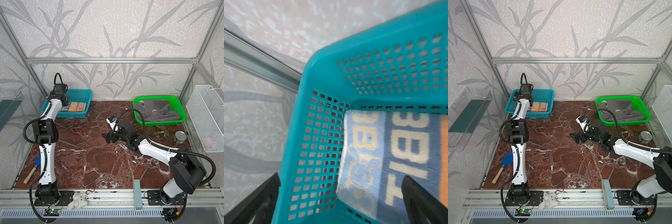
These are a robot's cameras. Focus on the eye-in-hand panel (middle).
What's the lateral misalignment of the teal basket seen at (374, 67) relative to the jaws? right: 46 mm
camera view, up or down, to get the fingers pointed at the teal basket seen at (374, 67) up
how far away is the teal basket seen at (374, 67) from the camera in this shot 160 mm
